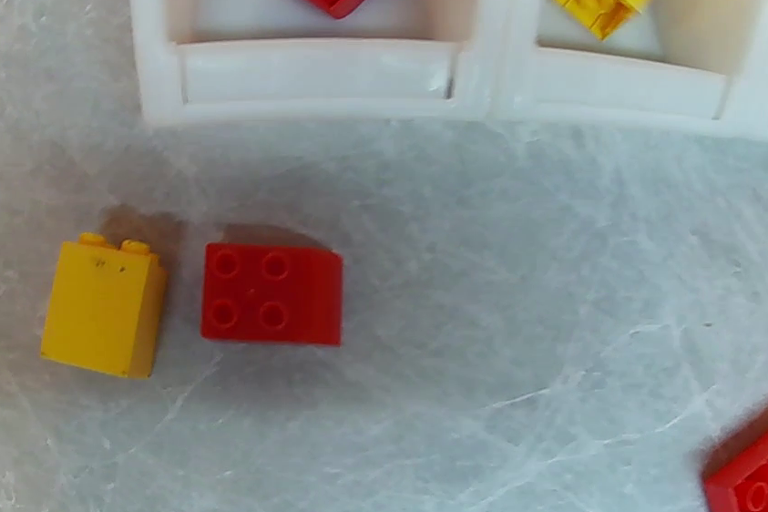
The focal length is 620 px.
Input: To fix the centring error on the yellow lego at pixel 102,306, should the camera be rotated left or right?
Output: left
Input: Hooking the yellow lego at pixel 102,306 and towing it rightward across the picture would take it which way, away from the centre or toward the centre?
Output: toward the centre
